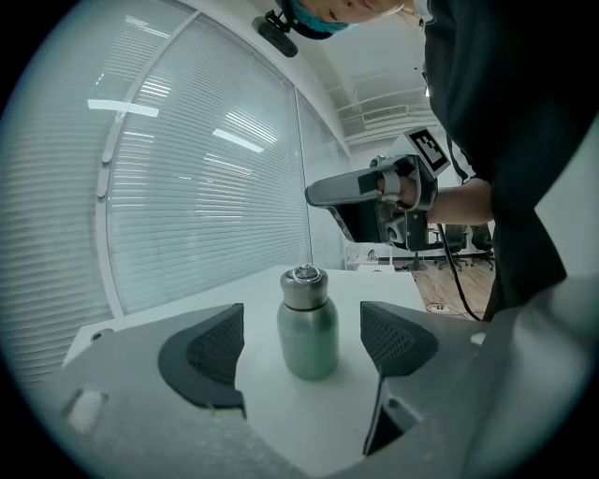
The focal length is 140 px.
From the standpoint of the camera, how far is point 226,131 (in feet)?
1.700

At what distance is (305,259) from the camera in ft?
3.484

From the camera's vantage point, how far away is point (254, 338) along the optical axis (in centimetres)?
22.4

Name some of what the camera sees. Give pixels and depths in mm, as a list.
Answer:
- bottle (307, 328): 131 mm

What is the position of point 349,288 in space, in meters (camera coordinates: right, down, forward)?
(0.145, 0.145, 0.400)

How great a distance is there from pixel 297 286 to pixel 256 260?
23.02 inches

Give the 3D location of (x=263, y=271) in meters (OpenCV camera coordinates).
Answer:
(-0.176, 0.147, 0.639)

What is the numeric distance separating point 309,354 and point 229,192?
2.074 ft

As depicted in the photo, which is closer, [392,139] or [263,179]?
[263,179]

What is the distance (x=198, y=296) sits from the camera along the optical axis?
0.401m

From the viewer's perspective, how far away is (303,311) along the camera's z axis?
136mm

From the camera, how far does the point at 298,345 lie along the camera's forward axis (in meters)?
0.133

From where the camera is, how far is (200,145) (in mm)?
430

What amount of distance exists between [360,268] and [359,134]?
272.9cm

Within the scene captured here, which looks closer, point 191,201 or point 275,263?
point 191,201

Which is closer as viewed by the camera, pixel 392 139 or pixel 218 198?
pixel 218 198

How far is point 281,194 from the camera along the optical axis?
85.0 centimetres

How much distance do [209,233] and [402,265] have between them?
321.2 cm
